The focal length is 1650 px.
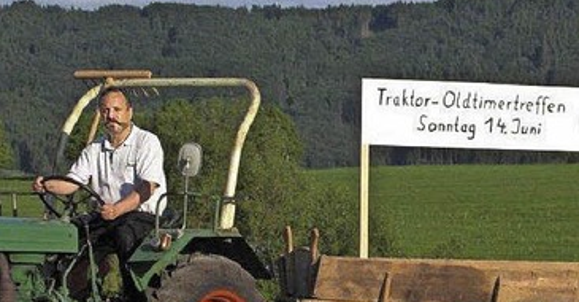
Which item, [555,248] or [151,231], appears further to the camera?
[555,248]

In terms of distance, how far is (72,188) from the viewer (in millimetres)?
9996

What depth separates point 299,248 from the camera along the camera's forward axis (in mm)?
11859

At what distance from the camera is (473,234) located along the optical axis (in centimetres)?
5973

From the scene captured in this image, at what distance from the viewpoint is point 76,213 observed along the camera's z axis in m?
10.3

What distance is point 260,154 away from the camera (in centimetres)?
4391

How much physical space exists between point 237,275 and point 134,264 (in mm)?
709

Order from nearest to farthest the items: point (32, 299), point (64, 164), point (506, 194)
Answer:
point (32, 299), point (64, 164), point (506, 194)

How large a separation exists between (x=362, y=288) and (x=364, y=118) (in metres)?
1.53

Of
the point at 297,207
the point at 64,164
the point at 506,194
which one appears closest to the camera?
the point at 64,164

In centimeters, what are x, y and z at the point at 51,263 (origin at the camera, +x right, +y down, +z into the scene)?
(-141, 66, 975)

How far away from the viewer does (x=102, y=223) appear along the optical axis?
10.0 metres

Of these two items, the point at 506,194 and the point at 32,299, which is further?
the point at 506,194

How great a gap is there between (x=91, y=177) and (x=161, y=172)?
512 mm

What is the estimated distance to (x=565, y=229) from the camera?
199ft

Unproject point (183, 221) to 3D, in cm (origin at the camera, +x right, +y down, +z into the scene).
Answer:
(-66, 44, 1024)

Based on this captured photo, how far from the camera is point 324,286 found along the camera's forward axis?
11396mm

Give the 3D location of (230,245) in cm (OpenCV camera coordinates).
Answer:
(-38, 61, 1070)

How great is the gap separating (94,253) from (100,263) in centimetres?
8

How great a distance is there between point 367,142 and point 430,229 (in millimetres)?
48886

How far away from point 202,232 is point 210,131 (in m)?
34.9

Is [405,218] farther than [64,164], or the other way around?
[405,218]

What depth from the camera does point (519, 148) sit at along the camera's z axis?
12.7m
